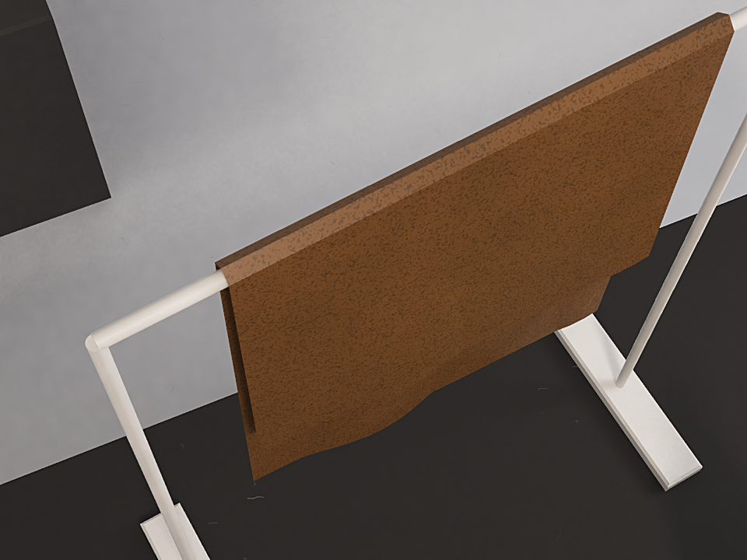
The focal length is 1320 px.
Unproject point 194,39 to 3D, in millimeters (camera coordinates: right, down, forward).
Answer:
(-249, -334, 1833)

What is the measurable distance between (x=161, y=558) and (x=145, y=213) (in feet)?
2.88

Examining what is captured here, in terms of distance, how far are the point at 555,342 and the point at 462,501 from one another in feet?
0.46

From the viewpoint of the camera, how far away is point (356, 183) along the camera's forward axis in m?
1.74

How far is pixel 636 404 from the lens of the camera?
94.5 centimetres

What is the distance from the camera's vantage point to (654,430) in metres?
0.94

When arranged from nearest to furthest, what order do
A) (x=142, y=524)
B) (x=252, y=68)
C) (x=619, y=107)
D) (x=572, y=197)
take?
(x=619, y=107), (x=572, y=197), (x=142, y=524), (x=252, y=68)

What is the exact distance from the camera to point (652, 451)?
929mm

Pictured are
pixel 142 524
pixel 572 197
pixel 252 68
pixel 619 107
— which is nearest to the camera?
pixel 619 107

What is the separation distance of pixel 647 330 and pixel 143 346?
0.90 metres

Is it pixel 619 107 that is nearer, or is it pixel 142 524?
pixel 619 107

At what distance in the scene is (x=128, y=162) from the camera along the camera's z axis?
1744mm

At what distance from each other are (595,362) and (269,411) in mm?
415

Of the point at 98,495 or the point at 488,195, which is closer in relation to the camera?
the point at 488,195

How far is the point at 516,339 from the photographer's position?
29.91 inches

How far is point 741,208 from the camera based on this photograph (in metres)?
1.03

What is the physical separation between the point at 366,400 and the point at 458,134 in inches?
45.69

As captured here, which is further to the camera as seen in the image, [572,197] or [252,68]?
[252,68]

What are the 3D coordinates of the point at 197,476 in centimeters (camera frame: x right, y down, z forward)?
(-12.4, 13.8, 92.8)

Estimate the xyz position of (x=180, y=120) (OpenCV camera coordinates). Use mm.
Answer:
(-259, -213, 1774)

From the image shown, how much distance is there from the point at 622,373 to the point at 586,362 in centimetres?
3.6

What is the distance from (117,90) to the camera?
1.79m

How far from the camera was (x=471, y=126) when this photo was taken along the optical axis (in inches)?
70.01
